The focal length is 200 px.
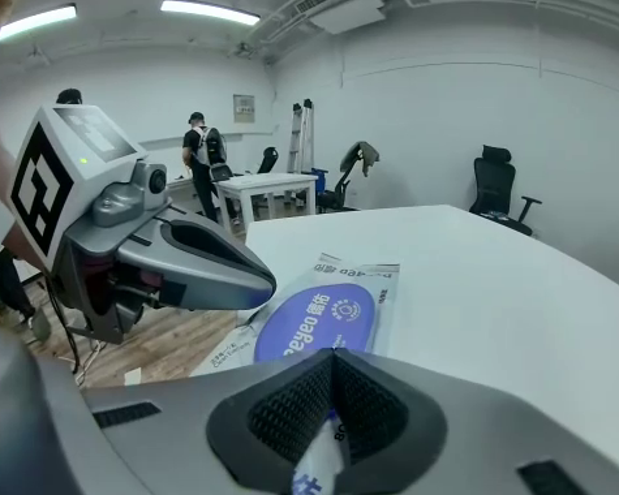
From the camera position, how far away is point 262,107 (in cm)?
341.4

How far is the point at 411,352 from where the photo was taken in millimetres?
136

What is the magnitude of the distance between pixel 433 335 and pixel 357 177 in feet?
9.750

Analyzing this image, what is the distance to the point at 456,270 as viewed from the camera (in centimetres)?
23.4

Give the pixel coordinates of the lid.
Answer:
(316,321)

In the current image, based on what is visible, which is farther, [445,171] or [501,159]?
[445,171]

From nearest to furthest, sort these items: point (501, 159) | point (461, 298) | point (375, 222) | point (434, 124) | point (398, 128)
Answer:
1. point (461, 298)
2. point (375, 222)
3. point (501, 159)
4. point (434, 124)
5. point (398, 128)

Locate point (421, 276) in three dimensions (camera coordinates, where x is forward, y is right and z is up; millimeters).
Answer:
(229, 145, -38)

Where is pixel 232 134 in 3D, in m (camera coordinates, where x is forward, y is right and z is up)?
(3.335, -1.473, 2.090)

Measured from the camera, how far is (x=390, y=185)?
8.187 feet

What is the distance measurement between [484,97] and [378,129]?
136.3 cm

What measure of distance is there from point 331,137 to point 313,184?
2014 millimetres

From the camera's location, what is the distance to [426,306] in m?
0.180

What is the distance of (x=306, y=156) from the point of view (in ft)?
10.751

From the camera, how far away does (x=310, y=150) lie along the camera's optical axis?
10.658 feet

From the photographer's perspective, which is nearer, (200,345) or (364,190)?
(200,345)

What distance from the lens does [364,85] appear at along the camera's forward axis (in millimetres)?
2221

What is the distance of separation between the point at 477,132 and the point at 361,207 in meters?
1.869
